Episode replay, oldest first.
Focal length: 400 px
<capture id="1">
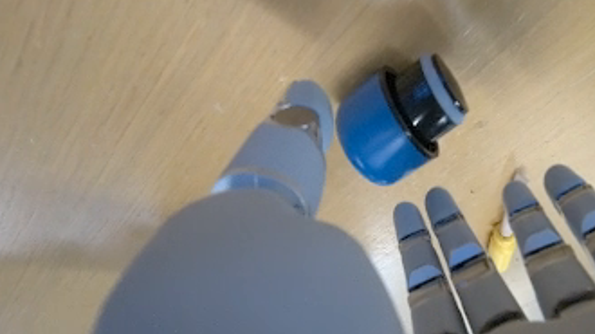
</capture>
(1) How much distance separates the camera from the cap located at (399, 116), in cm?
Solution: The cap located at (399, 116) sits 16.6 centimetres from the camera.
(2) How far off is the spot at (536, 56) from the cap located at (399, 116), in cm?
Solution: The Euclidean distance from the cap located at (399, 116) to the spot at (536, 56) measures 9.3 centimetres.
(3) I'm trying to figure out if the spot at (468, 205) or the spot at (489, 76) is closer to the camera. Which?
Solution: The spot at (468, 205) and the spot at (489, 76) differ in depth, and the closer of them is the spot at (489, 76).
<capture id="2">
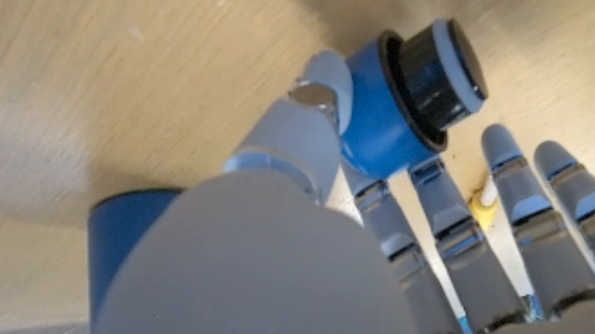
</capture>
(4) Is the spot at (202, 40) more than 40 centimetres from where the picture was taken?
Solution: Nope.
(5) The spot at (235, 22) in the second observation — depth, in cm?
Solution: The spot at (235, 22) in the second observation lies at roughly 15.7 centimetres from the camera.
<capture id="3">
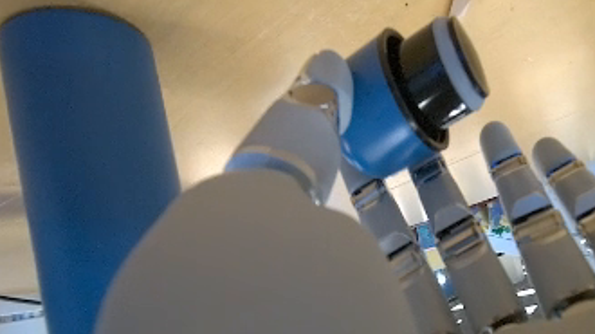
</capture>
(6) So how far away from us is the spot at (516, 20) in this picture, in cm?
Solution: Along the camera's viewing axis, the spot at (516, 20) is 30.7 centimetres out.
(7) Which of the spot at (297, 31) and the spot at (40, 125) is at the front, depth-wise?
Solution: Of the spot at (297, 31) and the spot at (40, 125), the camera is closer to the spot at (40, 125).
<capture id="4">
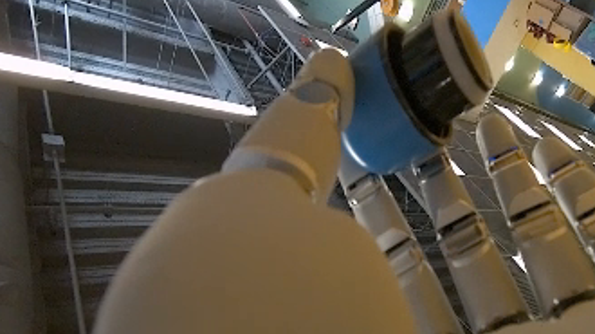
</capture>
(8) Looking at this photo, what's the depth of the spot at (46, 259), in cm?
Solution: From the lens, the spot at (46, 259) is about 326.4 centimetres away.
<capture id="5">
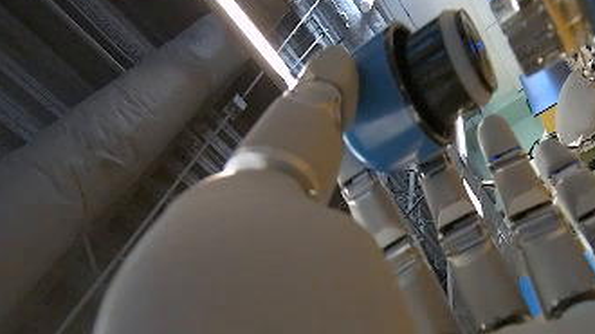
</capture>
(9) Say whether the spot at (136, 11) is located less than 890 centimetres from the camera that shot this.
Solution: Yep.
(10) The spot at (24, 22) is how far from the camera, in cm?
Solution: Along the camera's viewing axis, the spot at (24, 22) is 324.0 centimetres out.
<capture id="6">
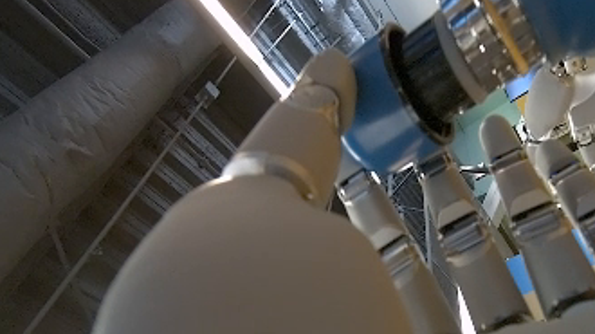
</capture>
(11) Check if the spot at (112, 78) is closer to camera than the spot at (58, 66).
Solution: Yep.
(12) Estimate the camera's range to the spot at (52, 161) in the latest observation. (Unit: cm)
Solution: The range from the camera to the spot at (52, 161) in the latest observation is 202.8 centimetres.
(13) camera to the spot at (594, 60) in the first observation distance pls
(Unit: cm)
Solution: The depth at the spot at (594, 60) in the first observation is 20.0 centimetres.
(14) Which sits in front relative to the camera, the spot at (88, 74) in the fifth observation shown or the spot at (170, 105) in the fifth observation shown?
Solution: Between the spot at (170, 105) in the fifth observation shown and the spot at (88, 74) in the fifth observation shown, the nearer to the camera turns out to be the spot at (170, 105) in the fifth observation shown.
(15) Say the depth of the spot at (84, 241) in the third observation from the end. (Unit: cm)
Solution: The camera sees the spot at (84, 241) in the third observation from the end at a depth of 359.3 centimetres.
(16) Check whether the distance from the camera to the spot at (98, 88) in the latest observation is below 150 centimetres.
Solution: Nope.
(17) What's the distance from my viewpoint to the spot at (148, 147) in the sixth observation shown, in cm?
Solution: The spot at (148, 147) in the sixth observation shown is at a depth of 357.4 centimetres.
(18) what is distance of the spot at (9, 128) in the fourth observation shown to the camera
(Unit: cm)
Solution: The spot at (9, 128) in the fourth observation shown lies at roughly 293.1 centimetres from the camera.
